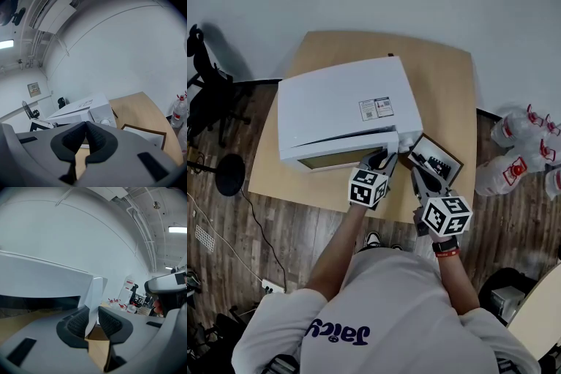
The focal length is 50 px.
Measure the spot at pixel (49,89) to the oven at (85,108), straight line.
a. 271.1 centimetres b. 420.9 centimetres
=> a. 271.1 centimetres
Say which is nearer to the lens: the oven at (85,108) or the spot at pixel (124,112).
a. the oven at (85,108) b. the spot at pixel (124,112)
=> a. the oven at (85,108)
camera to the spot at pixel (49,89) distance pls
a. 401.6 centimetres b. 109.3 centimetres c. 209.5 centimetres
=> c. 209.5 centimetres
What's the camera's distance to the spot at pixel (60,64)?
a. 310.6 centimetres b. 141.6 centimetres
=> b. 141.6 centimetres
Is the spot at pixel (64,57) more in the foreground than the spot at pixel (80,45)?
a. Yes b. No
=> b. No
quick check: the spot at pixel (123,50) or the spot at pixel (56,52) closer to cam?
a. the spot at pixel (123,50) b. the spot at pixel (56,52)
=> a. the spot at pixel (123,50)
